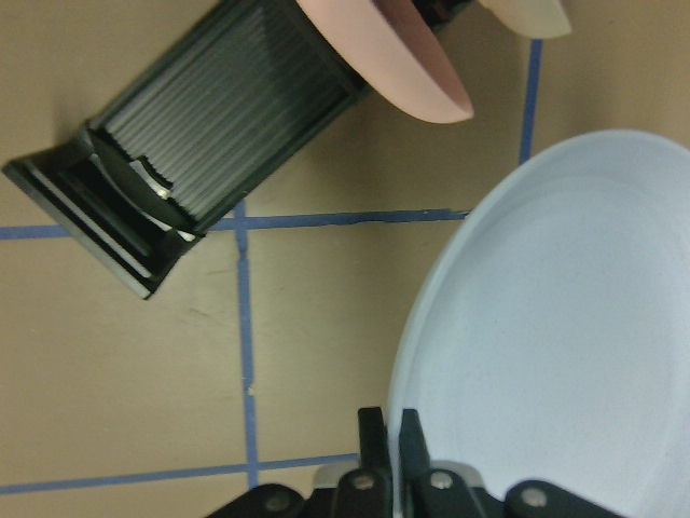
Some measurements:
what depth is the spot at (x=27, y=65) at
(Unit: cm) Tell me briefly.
Estimated at 34.8 cm.
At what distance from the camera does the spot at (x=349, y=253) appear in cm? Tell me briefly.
About 42.9 cm from the camera.
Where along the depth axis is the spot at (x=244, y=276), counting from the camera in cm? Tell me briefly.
It's 42.1 cm away.
